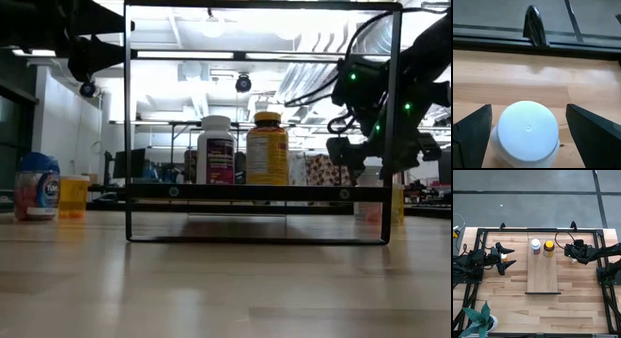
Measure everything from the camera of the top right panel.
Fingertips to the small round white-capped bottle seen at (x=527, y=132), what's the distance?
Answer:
About 16 mm.
